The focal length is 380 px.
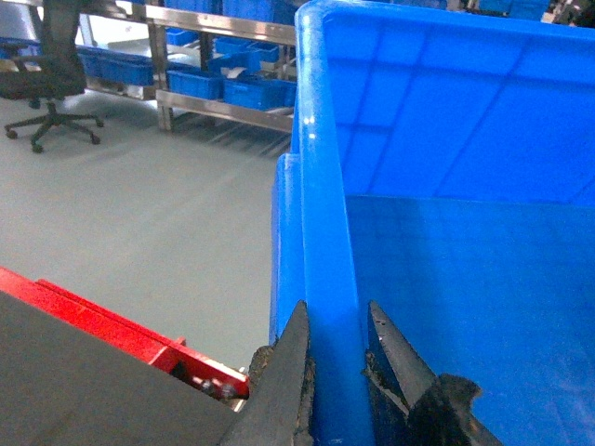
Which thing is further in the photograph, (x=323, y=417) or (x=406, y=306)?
(x=406, y=306)

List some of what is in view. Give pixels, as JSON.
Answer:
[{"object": "grey metal-framed shelf", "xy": [218, 103]}, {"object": "black office chair", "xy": [52, 74]}]

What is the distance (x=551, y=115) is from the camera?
0.265 meters

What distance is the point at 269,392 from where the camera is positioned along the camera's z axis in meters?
0.070

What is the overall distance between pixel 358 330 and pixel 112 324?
37.8 cm

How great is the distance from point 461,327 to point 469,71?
0.570 feet

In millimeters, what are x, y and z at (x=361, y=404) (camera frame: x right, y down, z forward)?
(12, 38, 83)

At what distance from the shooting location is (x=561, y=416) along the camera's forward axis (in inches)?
9.61

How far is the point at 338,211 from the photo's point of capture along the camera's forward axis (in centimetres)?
12.2

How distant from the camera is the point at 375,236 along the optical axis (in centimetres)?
31.8

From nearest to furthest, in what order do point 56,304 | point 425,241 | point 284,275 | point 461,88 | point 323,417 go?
1. point 323,417
2. point 284,275
3. point 461,88
4. point 425,241
5. point 56,304

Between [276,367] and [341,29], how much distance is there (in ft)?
0.670

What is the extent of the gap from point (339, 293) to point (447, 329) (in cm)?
19.9

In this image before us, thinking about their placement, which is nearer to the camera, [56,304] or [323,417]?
[323,417]

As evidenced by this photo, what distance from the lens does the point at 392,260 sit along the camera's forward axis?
0.303 m

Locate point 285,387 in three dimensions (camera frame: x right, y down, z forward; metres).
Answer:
(-0.004, 0.029, 0.070)

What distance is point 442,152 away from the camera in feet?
0.963

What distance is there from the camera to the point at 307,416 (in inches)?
2.68
